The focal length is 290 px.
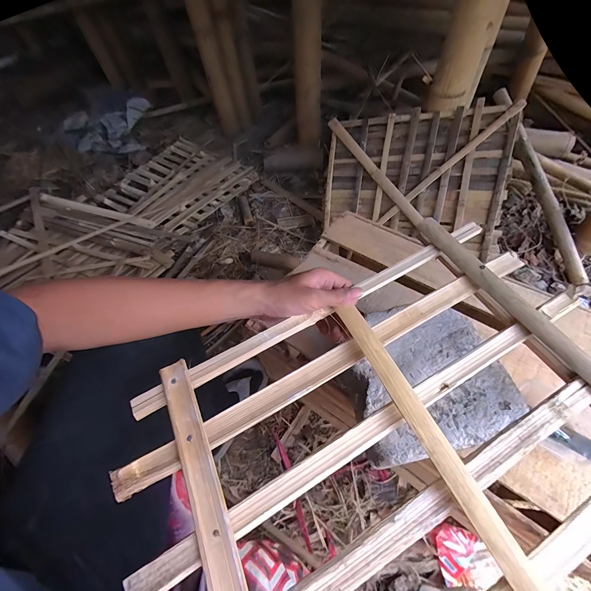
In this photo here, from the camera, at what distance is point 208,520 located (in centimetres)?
23.3

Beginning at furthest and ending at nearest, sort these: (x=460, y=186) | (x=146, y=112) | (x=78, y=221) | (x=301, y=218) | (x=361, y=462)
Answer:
(x=146, y=112)
(x=301, y=218)
(x=78, y=221)
(x=460, y=186)
(x=361, y=462)

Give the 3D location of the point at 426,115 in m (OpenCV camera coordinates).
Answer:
(0.386, -0.530, 0.864)

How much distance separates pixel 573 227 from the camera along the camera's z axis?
100.5 cm

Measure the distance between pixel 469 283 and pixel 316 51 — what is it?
1153mm

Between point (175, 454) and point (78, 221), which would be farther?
point (78, 221)

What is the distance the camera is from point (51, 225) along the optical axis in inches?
36.02

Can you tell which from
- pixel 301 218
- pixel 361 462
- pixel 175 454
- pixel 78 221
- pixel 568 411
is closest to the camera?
pixel 175 454

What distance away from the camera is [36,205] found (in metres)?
0.935

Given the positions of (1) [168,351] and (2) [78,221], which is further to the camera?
(2) [78,221]

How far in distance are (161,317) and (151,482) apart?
0.161 metres

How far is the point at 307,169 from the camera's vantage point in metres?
1.372

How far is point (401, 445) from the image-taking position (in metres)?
0.337

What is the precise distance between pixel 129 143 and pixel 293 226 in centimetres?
88.7

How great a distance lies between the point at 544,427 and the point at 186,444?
0.337 meters

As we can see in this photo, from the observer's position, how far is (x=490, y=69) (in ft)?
4.100

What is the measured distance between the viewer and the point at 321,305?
333mm

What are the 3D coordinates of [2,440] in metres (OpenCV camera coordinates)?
(-0.650, 0.323, 0.652)

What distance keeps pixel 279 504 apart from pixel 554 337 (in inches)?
13.14

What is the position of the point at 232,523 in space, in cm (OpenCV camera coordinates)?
(-5.0, 18.2, 23.5)

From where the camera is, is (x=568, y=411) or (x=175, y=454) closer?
(x=175, y=454)

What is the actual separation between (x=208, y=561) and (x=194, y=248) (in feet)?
3.292

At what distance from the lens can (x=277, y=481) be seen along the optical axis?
0.830 ft
